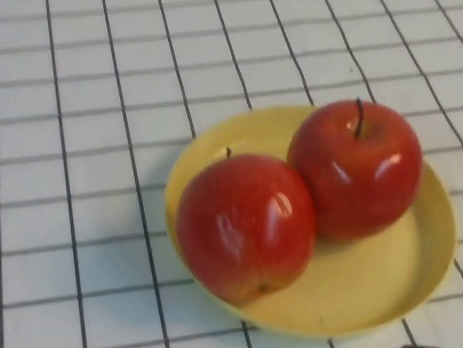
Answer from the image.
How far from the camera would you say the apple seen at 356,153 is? I'd say 38.9 cm.
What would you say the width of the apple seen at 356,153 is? About 6.8 cm.
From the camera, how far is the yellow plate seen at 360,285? I'd say 42.5 cm.
